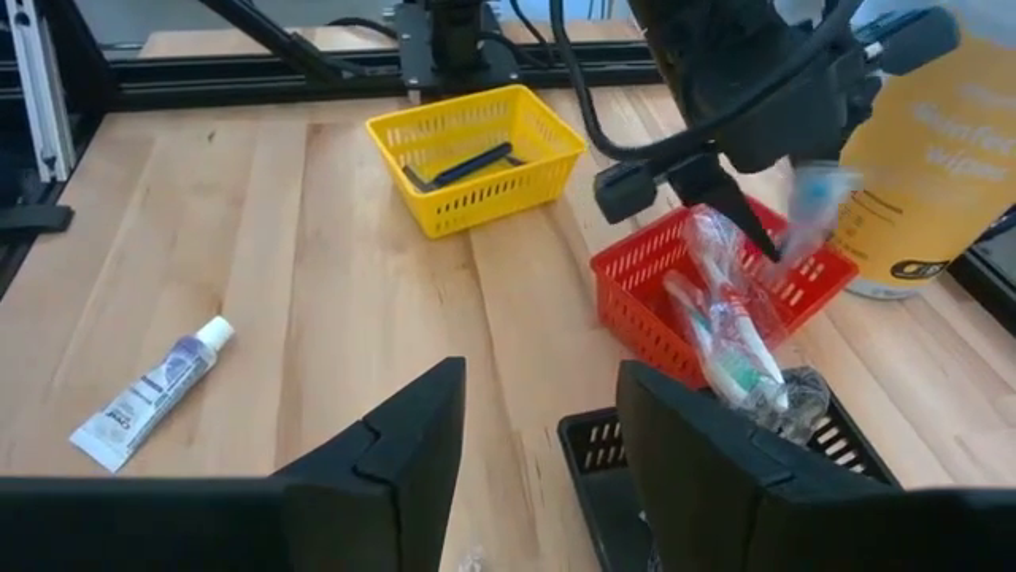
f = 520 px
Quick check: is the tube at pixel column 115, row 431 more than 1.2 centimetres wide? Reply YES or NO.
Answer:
YES.
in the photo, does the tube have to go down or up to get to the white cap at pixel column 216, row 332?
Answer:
up
